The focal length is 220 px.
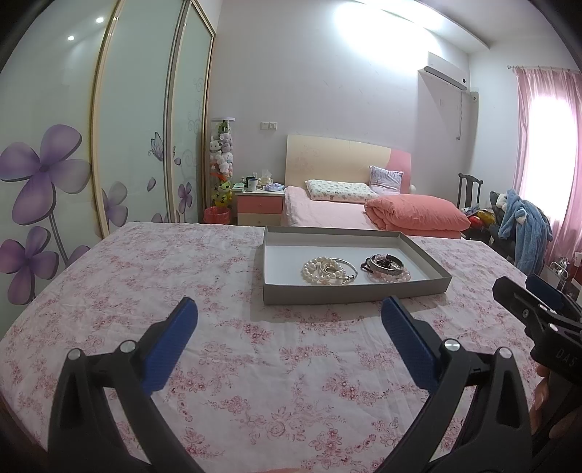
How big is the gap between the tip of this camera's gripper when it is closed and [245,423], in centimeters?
13.2

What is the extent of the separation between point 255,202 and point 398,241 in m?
1.719

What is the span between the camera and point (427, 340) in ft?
0.214

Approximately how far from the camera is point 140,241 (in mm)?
428

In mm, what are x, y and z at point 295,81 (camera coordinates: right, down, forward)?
(57, -1638, 1932)

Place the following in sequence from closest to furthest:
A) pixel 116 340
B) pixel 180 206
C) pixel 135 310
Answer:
pixel 116 340
pixel 135 310
pixel 180 206

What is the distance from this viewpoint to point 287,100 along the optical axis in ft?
6.614

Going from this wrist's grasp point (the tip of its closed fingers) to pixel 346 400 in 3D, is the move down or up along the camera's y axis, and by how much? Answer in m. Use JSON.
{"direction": "down", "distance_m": 0.122}

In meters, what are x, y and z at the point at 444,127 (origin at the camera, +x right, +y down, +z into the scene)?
(2.048, -1.453, 2.171)

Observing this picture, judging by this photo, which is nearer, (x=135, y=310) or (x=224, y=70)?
(x=135, y=310)

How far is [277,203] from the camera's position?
208.2cm

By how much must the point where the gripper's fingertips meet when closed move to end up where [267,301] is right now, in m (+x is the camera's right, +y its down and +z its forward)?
(-0.030, 0.050, 0.160)

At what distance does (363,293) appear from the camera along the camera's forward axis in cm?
29.9

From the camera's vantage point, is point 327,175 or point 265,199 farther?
point 327,175

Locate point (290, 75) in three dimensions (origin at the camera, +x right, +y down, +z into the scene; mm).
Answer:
(8, -1701, 1901)

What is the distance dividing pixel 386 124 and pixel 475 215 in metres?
1.457

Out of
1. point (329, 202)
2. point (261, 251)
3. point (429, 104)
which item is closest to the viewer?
point (261, 251)

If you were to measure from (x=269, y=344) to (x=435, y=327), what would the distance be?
235 millimetres

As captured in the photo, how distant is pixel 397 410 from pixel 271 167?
2344 millimetres

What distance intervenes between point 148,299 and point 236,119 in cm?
225.0

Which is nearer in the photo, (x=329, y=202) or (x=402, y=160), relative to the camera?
(x=329, y=202)

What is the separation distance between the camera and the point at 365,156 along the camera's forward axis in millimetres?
2236

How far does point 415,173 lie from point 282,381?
9.427 ft

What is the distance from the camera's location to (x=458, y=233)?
1.288 m

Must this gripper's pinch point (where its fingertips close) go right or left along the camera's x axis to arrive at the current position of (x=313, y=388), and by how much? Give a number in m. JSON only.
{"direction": "right", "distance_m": 0.023}

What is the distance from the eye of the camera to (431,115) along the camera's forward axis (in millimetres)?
2111

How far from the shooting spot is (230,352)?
21.5cm
